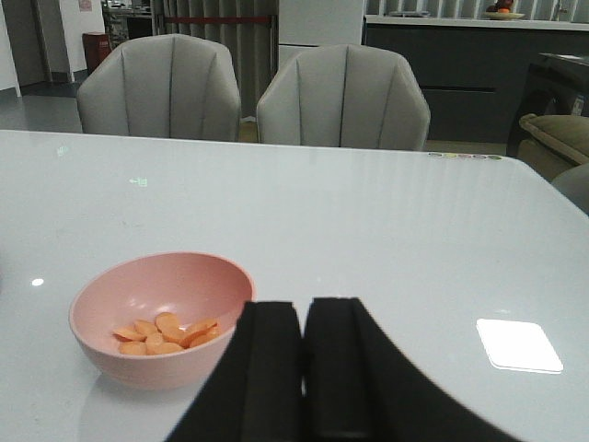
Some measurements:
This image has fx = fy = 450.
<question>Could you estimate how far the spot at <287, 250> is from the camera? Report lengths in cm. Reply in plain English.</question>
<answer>The spot at <287, 250> sits about 52.8cm away.</answer>
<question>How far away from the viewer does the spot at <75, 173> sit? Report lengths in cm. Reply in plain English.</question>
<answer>About 74.0cm.</answer>
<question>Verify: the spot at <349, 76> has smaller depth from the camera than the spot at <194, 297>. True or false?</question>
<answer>false</answer>
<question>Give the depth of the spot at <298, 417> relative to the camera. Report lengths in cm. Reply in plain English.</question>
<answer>Close to 7.7cm.</answer>
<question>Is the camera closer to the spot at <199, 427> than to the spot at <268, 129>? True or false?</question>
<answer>true</answer>
